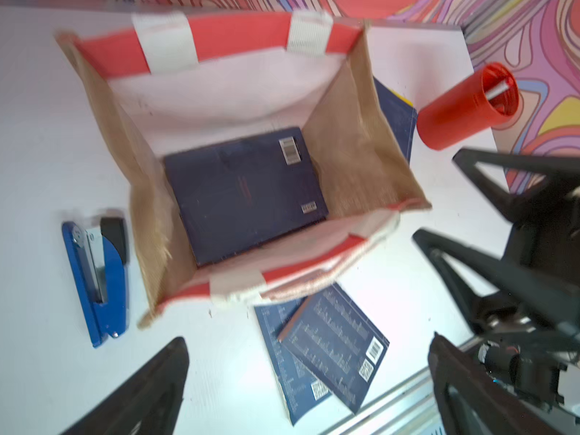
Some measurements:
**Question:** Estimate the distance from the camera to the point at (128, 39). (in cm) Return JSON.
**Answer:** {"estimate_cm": 17.7}

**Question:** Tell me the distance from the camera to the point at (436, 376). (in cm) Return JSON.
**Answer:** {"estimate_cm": 8.7}

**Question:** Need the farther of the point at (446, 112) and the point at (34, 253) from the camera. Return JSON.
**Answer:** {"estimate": "point at (446, 112)"}

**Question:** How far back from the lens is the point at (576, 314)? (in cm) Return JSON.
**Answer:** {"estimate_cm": 11.5}

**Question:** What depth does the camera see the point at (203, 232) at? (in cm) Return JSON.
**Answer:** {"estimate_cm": 34.6}

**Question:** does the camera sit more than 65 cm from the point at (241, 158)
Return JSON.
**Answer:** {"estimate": false}

